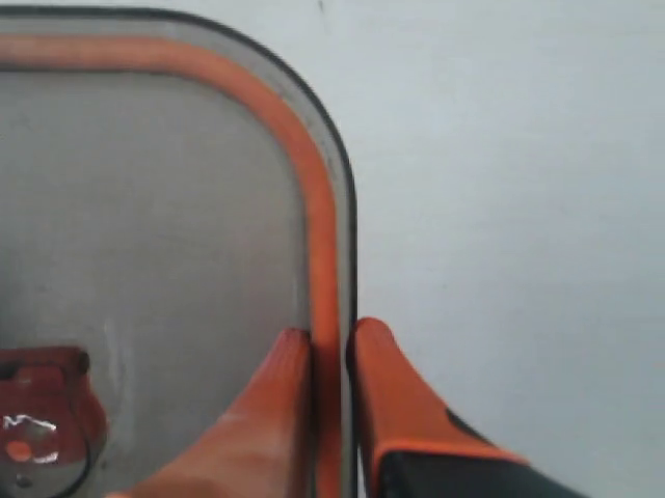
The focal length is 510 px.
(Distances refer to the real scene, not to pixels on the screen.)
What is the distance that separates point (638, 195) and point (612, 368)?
0.097 meters

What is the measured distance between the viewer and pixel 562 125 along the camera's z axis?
29.6 cm

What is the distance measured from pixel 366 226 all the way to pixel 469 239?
0.056 meters

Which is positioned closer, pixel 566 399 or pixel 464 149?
pixel 566 399

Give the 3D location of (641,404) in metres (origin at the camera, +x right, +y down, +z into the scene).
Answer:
(0.157, 0.090, 0.262)

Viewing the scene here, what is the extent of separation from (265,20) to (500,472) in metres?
0.294

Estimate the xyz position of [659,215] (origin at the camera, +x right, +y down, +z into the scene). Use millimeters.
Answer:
(181, -6, 285)

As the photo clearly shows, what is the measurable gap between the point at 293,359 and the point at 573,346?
219mm

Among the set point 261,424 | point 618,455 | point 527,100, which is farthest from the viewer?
point 527,100

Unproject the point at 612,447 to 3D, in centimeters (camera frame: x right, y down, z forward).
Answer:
(14.0, 11.0, 25.7)

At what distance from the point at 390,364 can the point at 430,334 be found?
7.12 inches

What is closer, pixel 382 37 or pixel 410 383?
pixel 410 383

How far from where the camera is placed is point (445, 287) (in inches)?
10.78

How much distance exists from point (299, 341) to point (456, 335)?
181mm

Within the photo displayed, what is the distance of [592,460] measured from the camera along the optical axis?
255 millimetres

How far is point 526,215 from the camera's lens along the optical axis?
0.283 m

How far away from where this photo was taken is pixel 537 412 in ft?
0.853

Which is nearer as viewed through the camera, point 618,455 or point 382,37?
point 618,455

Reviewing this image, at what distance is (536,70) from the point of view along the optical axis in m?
0.303

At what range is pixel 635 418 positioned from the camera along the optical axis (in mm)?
260

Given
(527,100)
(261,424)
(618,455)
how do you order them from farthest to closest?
(527,100), (618,455), (261,424)

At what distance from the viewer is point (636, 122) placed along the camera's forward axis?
0.975ft

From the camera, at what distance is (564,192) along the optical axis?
287mm
